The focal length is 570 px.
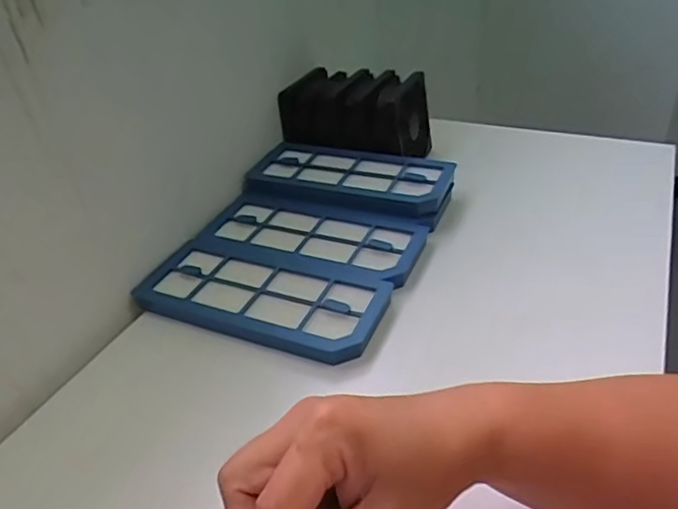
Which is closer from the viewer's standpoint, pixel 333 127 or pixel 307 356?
pixel 307 356

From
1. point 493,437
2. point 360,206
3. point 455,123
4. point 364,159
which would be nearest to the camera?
point 493,437

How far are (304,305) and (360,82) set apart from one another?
32.1 centimetres

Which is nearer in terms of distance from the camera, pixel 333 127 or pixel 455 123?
pixel 333 127

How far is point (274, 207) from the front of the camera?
0.582 meters

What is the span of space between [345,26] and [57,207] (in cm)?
49.8

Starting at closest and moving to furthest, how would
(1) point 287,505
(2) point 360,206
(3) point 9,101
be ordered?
(1) point 287,505, (3) point 9,101, (2) point 360,206

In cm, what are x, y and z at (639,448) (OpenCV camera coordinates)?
(13.9, 9.0, 26.2)

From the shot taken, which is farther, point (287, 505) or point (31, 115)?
point (31, 115)

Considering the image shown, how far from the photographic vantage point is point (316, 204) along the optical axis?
568mm

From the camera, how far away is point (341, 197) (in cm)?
55.7

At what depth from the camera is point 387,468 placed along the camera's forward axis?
0.734ft

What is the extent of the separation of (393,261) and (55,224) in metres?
0.271

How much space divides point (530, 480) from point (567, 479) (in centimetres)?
1.7

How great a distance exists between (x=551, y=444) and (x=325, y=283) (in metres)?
0.249

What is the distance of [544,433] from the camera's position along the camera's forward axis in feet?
0.834

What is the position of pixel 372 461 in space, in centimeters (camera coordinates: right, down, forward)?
(1.3, 8.1, 22.1)

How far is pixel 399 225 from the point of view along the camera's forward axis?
0.536 meters

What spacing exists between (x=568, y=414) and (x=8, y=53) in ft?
1.252

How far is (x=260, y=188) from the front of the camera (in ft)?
1.934

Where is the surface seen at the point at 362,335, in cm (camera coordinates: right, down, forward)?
(1.8, 6.0, 41.7)

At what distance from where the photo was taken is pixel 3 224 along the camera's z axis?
0.366 metres

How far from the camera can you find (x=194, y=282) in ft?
1.611
